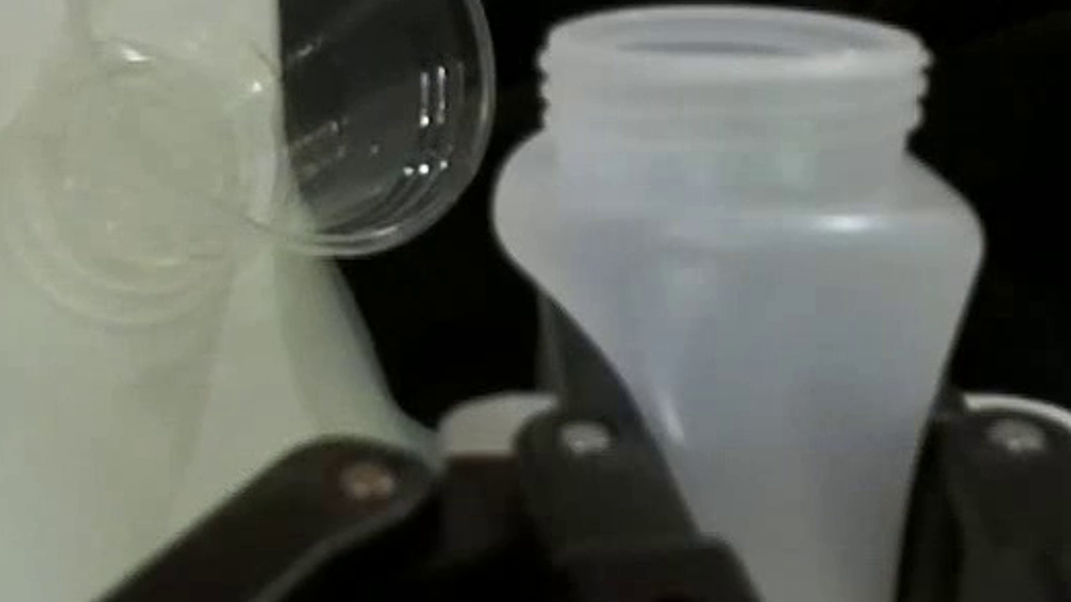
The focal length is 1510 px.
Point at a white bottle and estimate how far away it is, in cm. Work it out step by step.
Location: (726, 219)
Edge pixels: (556, 302), (937, 383)
Span in pixels = √((937 − 556)² + (383 − 302)²) = 390 px
Real span ≈ 3.8 cm
Depth = focal length × real span ÷ span in pixels = 1510 × 3.8 ÷ 390 = 14.7 cm
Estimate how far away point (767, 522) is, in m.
0.143
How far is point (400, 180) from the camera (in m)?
0.320
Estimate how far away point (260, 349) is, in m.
0.357
